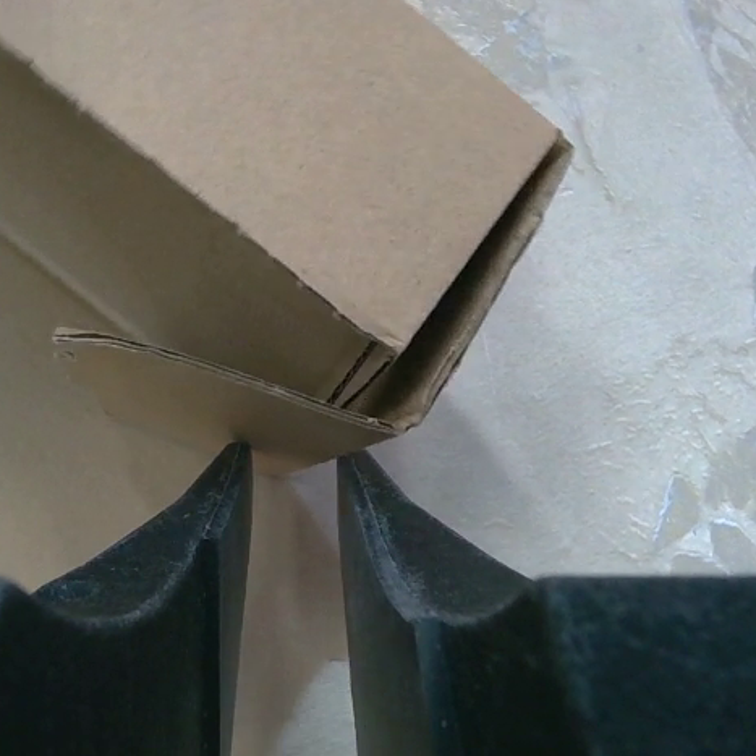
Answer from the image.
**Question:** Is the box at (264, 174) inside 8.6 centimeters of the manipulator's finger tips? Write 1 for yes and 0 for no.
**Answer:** 1

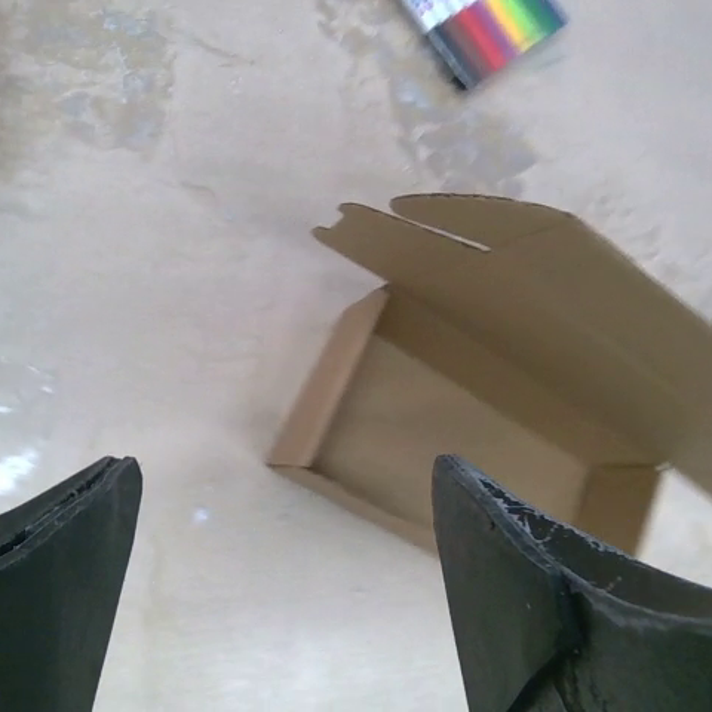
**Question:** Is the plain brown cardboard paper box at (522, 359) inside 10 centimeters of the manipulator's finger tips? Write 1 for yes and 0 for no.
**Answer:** 0

